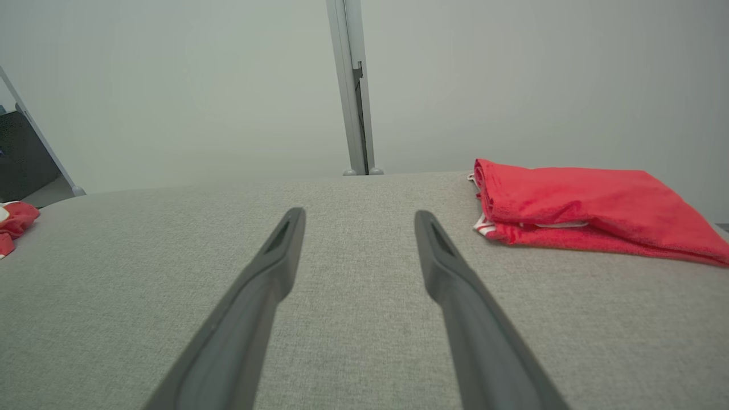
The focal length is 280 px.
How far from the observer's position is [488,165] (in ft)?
1.099

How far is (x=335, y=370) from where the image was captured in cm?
17.9

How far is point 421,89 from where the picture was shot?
62.3cm

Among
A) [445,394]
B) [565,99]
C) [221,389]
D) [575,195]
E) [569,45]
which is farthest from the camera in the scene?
[565,99]

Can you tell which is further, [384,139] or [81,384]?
[384,139]

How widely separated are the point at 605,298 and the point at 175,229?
443mm

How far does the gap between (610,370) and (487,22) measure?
1.982 ft

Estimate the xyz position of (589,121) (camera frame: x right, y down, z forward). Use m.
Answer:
(0.511, -0.179, 0.606)

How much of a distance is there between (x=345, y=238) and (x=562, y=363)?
199 millimetres

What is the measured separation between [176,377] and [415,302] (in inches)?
7.33

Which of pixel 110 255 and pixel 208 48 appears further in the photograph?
pixel 208 48

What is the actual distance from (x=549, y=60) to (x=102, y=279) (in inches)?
31.68

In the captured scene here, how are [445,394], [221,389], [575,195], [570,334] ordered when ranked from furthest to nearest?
[575,195] → [570,334] → [445,394] → [221,389]

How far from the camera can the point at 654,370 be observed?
0.156m

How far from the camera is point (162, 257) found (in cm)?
29.8

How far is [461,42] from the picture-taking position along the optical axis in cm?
56.6

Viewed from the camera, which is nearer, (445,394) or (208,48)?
(445,394)

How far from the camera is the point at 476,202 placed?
32.9cm

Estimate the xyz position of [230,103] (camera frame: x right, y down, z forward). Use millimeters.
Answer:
(-332, -245, 695)

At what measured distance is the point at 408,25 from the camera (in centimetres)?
56.3

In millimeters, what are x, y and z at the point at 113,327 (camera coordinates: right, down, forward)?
(-211, 108, 225)

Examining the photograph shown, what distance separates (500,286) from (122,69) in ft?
3.107

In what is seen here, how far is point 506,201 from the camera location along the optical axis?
26.0 cm
